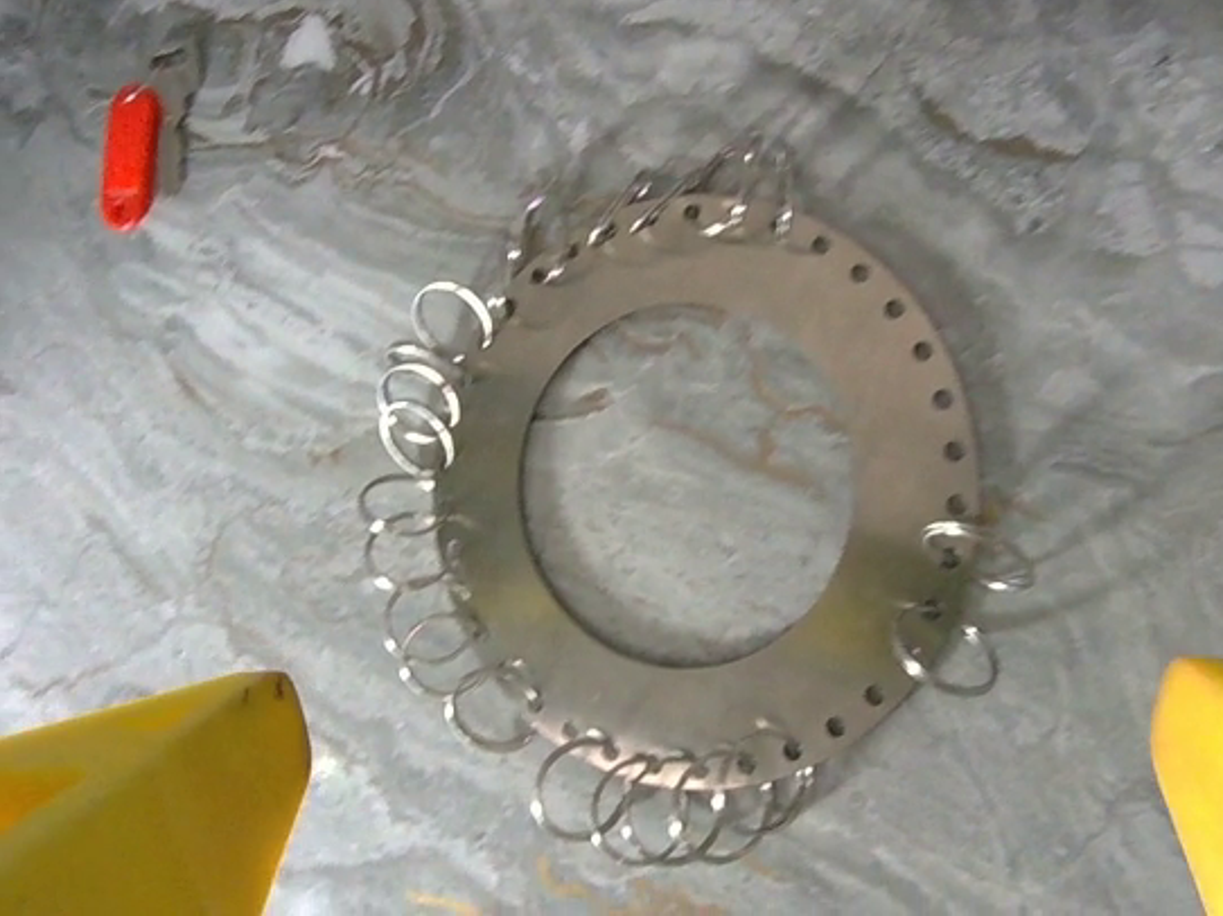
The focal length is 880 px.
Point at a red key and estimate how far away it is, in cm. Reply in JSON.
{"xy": [134, 125], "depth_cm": 28.5}
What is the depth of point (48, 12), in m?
0.316
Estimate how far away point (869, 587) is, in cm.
19.2
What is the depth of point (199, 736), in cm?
7.8
